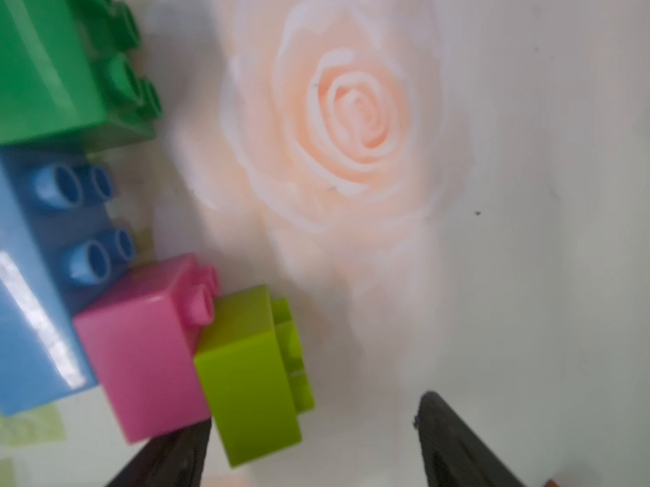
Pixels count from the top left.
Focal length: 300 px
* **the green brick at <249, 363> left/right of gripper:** left
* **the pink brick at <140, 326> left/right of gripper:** left
